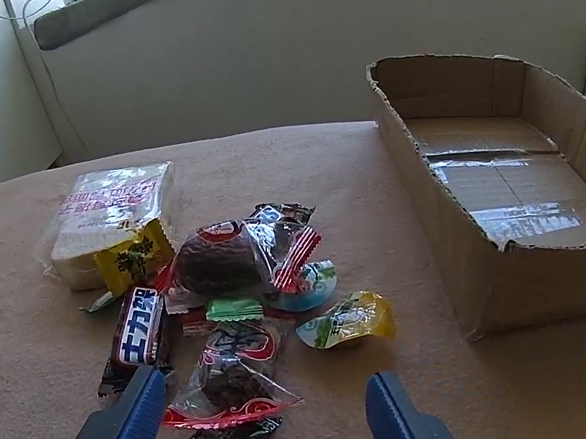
need width of the yellow packet located at column 136, row 259
Use cm. Maybe 2.8 cm.
From this vantage point, how far off is the yellow packet located at column 136, row 259? Use cm. About 22.2 cm.
